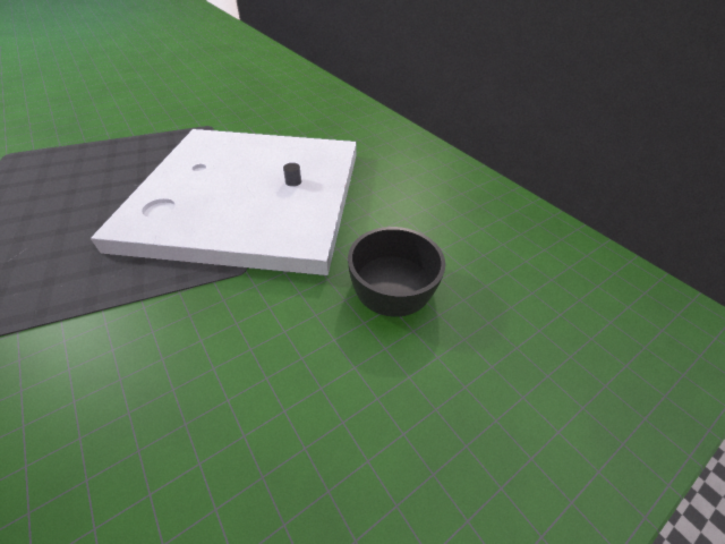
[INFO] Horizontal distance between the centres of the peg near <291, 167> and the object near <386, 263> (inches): 5.9 inches
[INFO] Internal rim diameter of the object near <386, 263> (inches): 2.6 inches
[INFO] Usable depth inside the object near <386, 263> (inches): 1.1 inches
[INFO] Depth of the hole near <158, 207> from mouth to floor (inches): 0.2 inches
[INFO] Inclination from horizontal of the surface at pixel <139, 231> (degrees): 0°
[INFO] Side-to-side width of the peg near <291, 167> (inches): 0.6 inches
